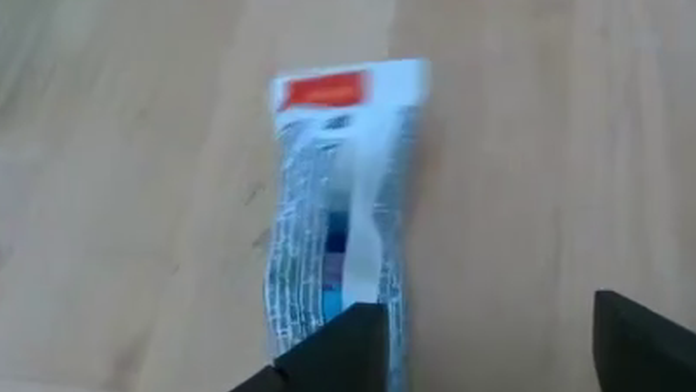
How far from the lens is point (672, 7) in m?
0.134

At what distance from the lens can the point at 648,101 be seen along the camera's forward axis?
0.414 feet

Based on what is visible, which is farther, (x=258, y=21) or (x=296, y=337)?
(x=258, y=21)

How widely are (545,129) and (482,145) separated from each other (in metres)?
0.016

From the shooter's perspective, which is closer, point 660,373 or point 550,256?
point 660,373

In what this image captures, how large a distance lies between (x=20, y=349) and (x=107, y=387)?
0.089 feet

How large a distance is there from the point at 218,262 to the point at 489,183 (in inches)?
2.69

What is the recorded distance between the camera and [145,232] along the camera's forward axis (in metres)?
0.152

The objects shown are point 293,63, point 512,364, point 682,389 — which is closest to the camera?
point 682,389

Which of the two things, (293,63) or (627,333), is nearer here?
(627,333)

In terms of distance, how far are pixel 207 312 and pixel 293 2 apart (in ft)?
0.296

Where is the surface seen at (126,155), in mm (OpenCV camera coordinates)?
(-59, -11, 164)

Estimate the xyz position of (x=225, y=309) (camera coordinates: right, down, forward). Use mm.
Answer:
(-28, 27, 137)

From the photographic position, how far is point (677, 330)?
7.9 cm

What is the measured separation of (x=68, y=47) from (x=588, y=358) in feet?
0.565

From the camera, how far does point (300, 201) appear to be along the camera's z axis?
0.411ft

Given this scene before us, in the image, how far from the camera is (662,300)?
0.109m

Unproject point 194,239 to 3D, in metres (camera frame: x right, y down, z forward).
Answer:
(-0.038, 0.011, 0.147)

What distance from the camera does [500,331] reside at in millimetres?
117

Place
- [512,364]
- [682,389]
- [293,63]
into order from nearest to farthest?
[682,389]
[512,364]
[293,63]

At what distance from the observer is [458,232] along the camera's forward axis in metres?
0.128

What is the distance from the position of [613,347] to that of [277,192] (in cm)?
8.8

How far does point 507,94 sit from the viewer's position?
0.452ft
